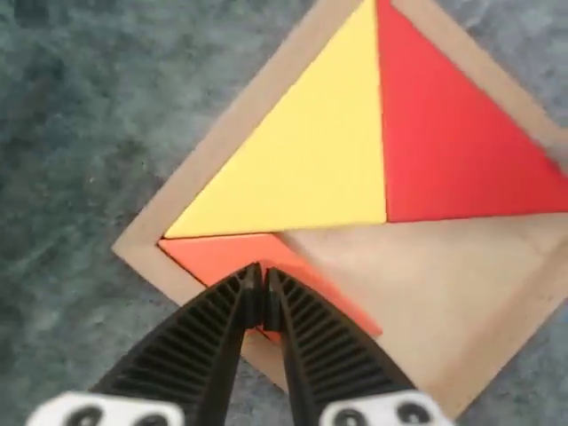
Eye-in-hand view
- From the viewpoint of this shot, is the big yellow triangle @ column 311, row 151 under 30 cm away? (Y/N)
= Y.
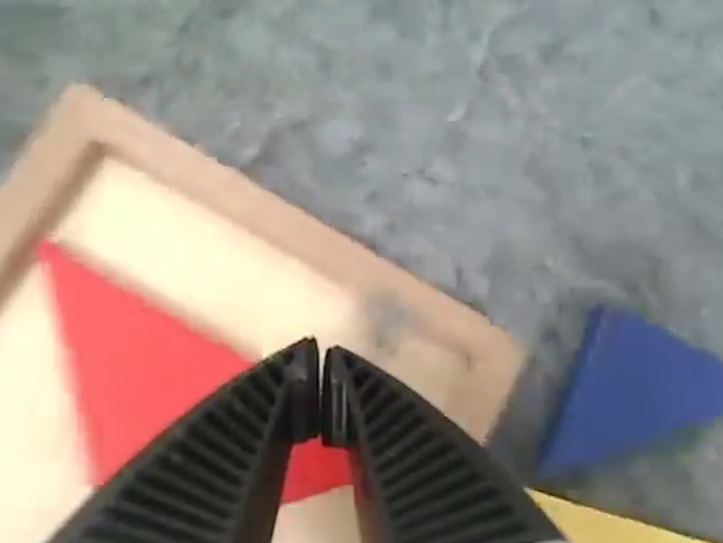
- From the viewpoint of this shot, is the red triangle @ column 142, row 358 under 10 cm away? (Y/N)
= N.
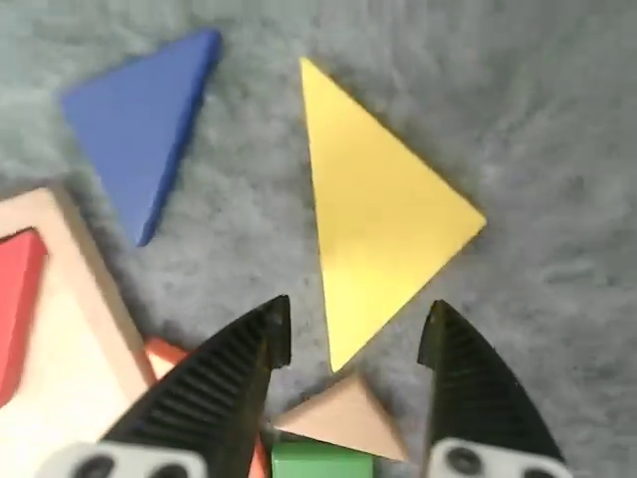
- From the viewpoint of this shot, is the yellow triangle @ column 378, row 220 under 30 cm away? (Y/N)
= Y.
